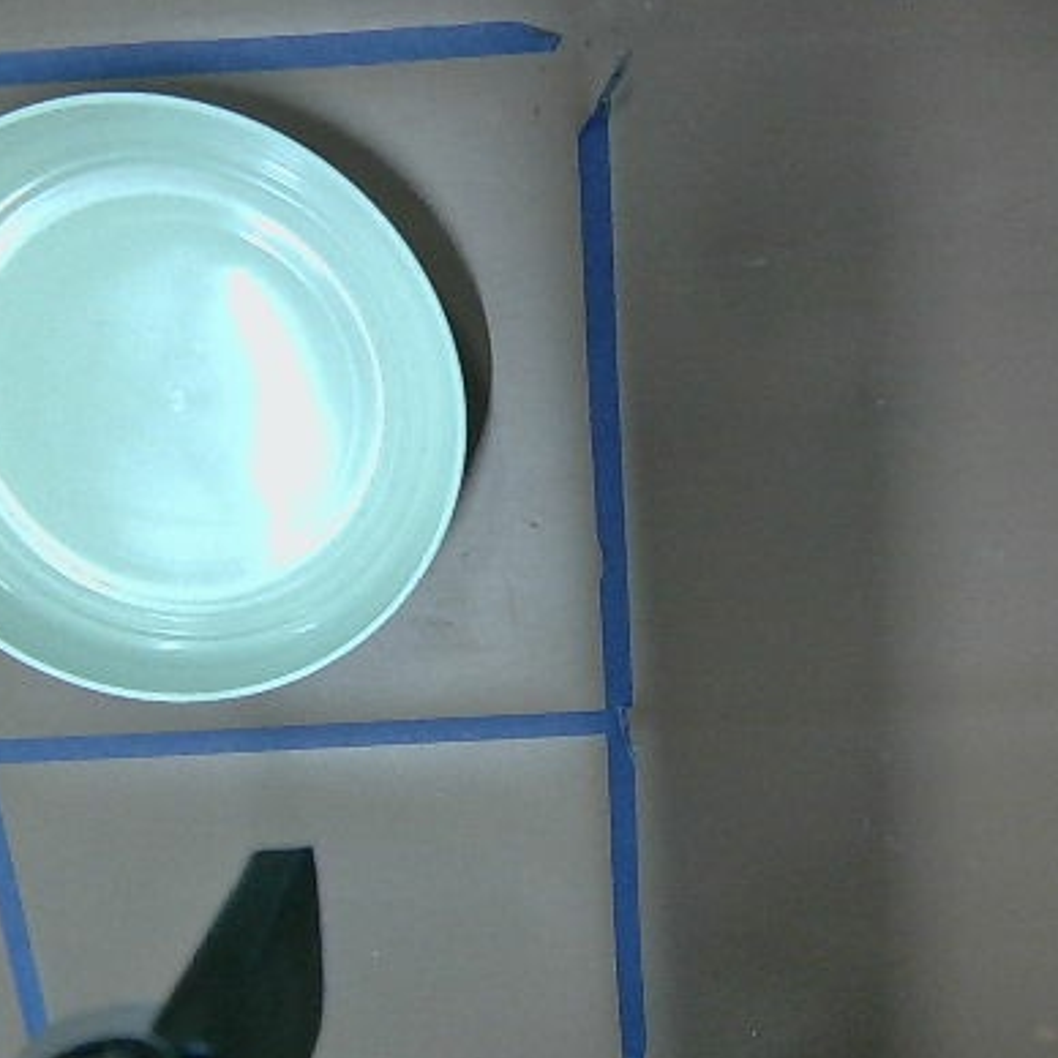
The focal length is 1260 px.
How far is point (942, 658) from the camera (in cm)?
45.1
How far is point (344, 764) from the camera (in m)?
0.462
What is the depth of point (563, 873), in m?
0.476
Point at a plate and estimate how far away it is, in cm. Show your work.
Position in the image: (151, 385)
Endpoints: (154, 96), (154, 696)
Apparent size = 696 - 96 = 600 px
Actual size ~ 19.7 cm
Distance = focal length * actual size / apparent size = 1260 * 19.7 / 600 = 41.4 cm
